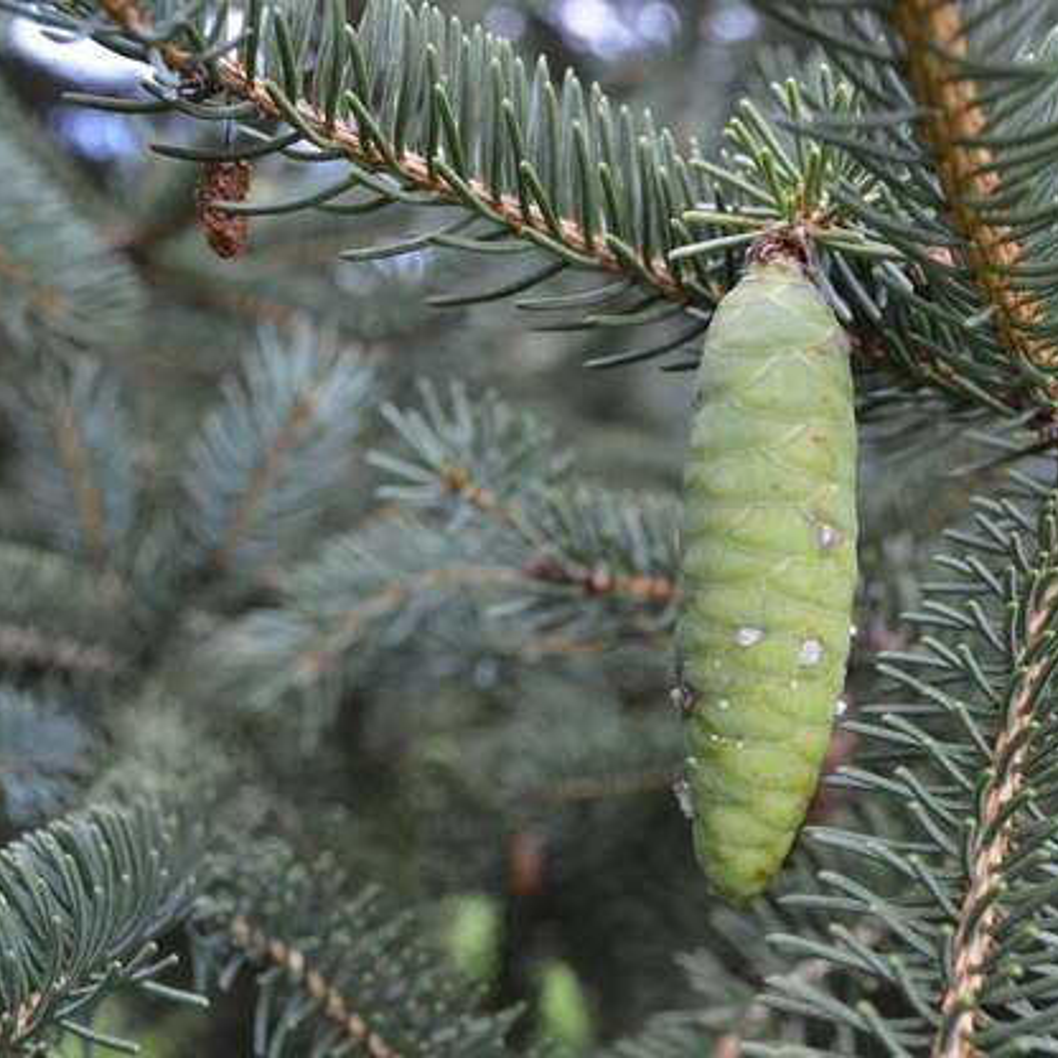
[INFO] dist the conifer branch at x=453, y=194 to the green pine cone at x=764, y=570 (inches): 3.2
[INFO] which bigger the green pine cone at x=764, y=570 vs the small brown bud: green pine cone
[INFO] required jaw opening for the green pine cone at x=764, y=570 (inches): 1.0
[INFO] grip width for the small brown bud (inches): 0.3
